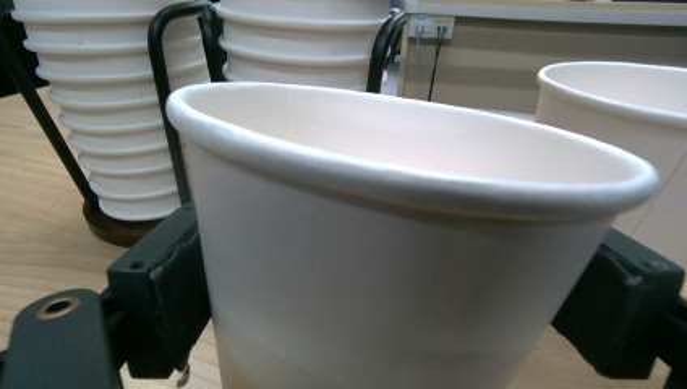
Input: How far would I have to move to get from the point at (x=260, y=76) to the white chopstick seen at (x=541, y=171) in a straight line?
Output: white chopstick not found
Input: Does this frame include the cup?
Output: yes
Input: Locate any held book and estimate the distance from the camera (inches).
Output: not in the image
